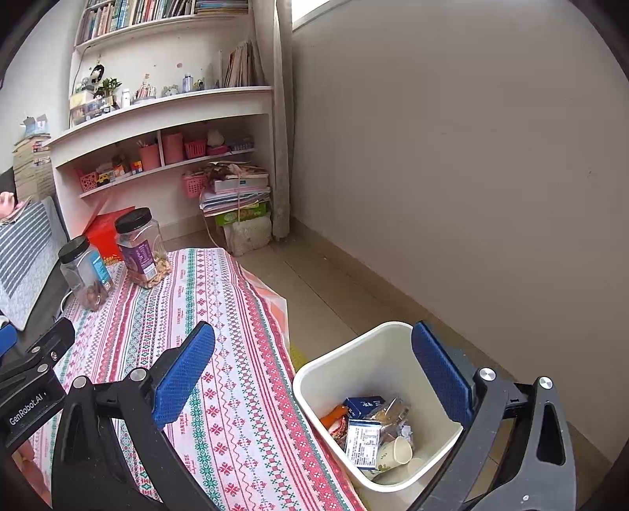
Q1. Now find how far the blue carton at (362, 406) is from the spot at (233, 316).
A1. 32.0cm

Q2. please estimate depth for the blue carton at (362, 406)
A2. 42.9cm

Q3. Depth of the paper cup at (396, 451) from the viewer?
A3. 28.8cm

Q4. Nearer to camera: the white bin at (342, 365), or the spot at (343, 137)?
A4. the white bin at (342, 365)

